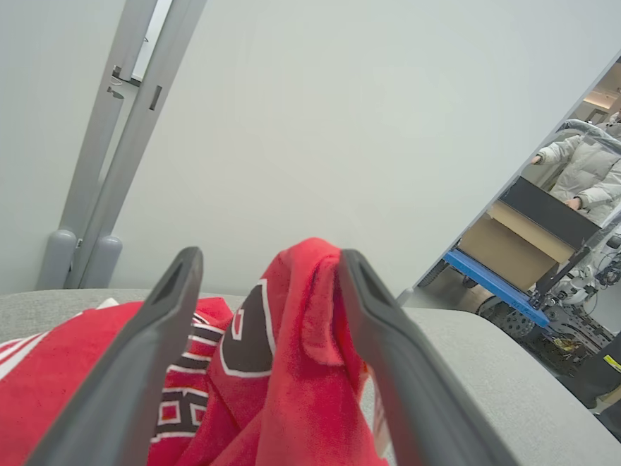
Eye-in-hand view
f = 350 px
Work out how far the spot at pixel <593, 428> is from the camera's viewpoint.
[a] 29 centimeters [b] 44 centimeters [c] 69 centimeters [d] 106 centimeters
c
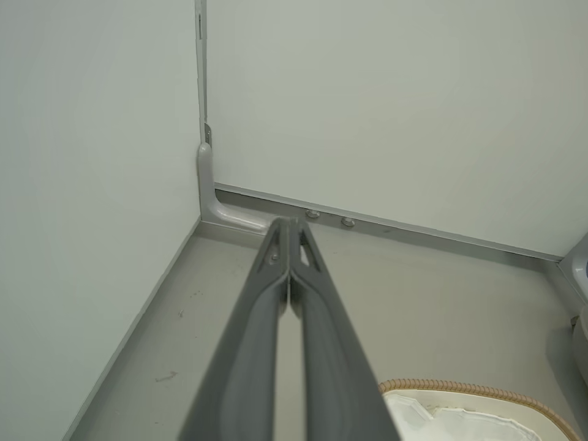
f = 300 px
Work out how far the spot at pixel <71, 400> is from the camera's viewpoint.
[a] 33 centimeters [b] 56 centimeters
a
